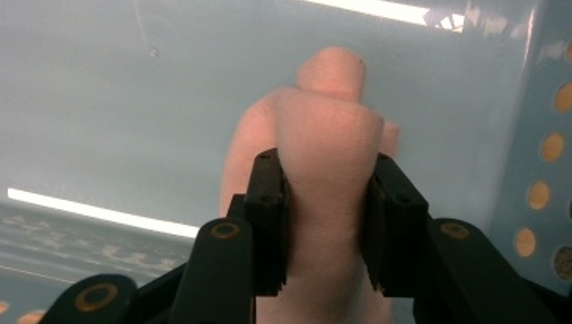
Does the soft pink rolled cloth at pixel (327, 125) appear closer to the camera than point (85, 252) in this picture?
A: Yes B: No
A
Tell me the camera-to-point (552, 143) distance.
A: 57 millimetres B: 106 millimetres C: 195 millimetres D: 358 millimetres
B
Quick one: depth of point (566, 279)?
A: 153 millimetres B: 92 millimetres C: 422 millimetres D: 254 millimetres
B
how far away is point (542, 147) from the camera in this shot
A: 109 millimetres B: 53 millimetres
A
